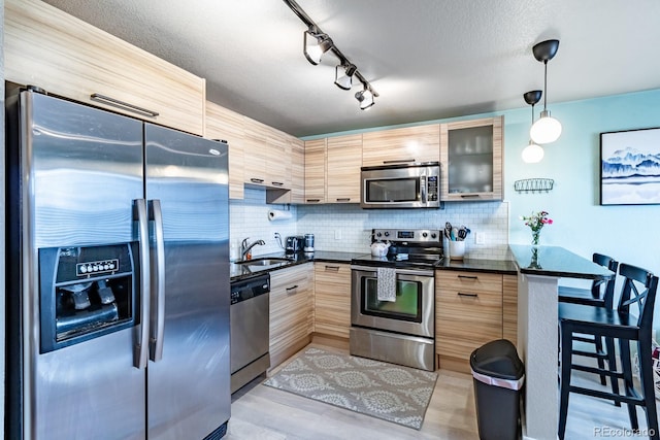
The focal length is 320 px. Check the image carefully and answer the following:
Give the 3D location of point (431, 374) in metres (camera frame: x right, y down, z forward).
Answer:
(0.86, 1.30, 2.70)

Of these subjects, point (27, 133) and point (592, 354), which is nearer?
point (27, 133)

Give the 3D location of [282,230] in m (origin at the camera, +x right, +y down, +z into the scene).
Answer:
(-0.58, 0.13, 3.88)

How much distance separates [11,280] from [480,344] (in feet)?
9.50

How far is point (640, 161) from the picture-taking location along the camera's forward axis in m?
2.65

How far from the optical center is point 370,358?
298 centimetres

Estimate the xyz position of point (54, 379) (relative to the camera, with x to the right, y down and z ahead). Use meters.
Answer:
(-1.01, 0.59, 1.18)

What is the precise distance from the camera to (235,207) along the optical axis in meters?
3.18

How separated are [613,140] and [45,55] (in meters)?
3.85

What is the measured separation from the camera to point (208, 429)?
5.92 feet

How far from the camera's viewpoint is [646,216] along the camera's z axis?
105 inches

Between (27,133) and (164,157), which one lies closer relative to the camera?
(27,133)

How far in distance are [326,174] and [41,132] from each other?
105 inches

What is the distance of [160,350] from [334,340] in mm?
2055

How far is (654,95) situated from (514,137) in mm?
1025

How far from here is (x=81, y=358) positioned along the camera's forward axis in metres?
1.26

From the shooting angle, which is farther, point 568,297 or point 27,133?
point 568,297

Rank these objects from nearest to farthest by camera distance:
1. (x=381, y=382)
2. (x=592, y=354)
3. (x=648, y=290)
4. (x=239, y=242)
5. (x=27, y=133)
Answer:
(x=27, y=133) → (x=648, y=290) → (x=592, y=354) → (x=381, y=382) → (x=239, y=242)

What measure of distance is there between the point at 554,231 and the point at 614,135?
93 centimetres

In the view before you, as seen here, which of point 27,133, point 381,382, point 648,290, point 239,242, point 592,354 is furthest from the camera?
point 239,242

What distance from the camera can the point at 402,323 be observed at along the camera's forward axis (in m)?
2.86

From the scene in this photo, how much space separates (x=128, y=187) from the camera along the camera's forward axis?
4.60 ft

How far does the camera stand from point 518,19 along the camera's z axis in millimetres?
1676
